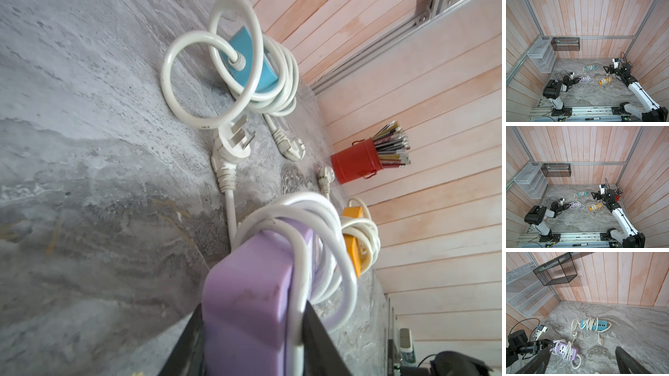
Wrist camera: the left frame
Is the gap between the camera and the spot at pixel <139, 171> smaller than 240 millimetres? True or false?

true

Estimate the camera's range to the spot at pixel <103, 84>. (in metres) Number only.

0.128

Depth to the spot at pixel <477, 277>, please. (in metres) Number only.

0.576

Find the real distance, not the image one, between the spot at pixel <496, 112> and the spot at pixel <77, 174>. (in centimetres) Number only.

89.0

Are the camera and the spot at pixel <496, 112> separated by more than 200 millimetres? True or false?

true

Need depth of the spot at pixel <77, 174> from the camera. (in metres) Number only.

0.103

